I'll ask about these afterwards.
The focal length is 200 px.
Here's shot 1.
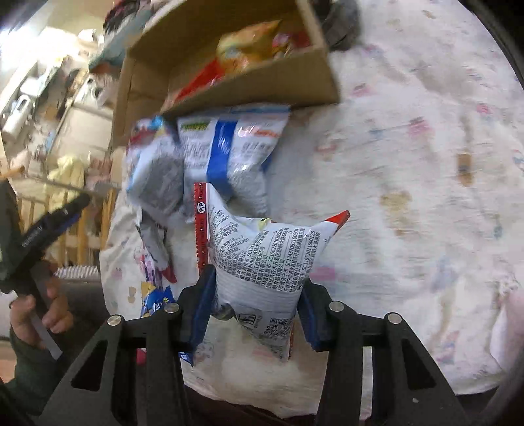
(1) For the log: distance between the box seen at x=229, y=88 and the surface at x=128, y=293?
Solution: 12.7 inches
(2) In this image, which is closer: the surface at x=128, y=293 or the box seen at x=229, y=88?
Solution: The box seen at x=229, y=88
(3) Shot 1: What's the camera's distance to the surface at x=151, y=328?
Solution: 2.4 inches
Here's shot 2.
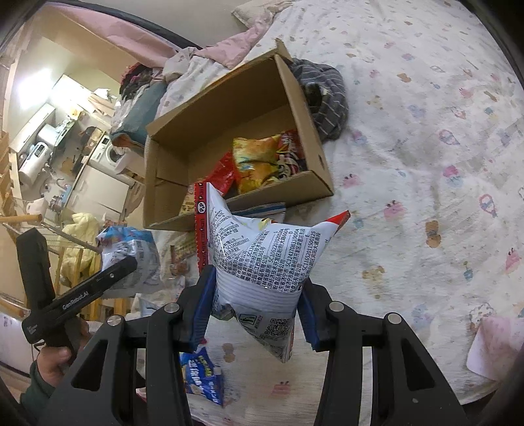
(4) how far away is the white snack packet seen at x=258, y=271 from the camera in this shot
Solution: 3.4 inches
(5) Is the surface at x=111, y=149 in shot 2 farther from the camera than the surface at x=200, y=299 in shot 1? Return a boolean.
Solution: True
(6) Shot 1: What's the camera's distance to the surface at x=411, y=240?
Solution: 4.0 inches
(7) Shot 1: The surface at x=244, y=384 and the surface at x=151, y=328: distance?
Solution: 6.3 inches
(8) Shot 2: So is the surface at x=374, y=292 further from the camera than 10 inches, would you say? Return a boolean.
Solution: False
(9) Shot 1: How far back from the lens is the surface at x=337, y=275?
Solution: 5.1 inches
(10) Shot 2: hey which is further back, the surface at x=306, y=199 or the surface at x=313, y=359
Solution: The surface at x=306, y=199
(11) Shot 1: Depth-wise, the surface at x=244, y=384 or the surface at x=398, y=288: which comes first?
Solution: The surface at x=398, y=288
